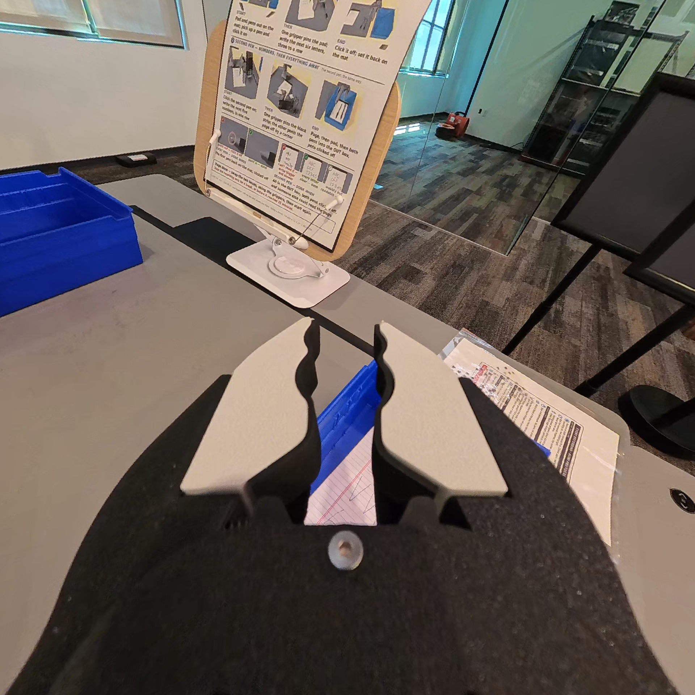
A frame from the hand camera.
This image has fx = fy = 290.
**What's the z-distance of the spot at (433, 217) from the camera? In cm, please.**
284.1 cm

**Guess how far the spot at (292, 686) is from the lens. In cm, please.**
3.6 cm

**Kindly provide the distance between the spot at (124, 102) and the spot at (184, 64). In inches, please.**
26.1 in

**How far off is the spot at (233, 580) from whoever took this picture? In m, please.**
0.045 m

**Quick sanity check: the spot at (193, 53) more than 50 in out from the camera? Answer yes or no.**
yes

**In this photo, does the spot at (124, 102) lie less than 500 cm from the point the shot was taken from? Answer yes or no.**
yes

